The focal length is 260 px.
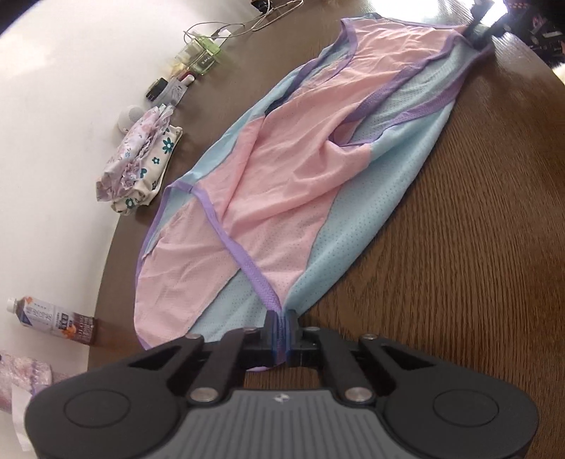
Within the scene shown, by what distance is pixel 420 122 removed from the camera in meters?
0.153

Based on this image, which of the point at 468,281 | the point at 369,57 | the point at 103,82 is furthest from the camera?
the point at 103,82

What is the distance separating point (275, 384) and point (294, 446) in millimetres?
130

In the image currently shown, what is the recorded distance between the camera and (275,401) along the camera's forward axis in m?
0.056

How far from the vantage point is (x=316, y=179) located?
0.182 metres

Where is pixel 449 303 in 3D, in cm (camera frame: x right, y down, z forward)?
(8.8, 2.5, 11.7)

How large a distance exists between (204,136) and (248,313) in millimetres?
321

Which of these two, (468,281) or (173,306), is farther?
(173,306)

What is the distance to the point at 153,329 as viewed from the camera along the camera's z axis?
26.6 cm

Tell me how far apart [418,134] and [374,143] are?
0.113 feet

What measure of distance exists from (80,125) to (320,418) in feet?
2.508

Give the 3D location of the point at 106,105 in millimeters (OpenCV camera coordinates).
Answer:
(-488, -419, 520)

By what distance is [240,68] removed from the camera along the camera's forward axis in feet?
1.429

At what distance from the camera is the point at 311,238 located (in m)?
0.179

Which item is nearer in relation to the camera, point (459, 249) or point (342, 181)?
point (459, 249)

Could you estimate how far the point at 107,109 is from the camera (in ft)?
1.720

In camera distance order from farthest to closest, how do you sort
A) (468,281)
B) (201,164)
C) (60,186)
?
(60,186)
(201,164)
(468,281)

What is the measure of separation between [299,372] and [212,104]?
0.480 metres

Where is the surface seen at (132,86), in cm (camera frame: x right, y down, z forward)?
(-45.7, -51.4, 58.1)

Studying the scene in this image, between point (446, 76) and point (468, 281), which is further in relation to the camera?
point (446, 76)

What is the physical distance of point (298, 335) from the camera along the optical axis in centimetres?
11.6

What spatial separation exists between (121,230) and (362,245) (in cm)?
53.3

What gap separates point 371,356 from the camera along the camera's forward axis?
81mm
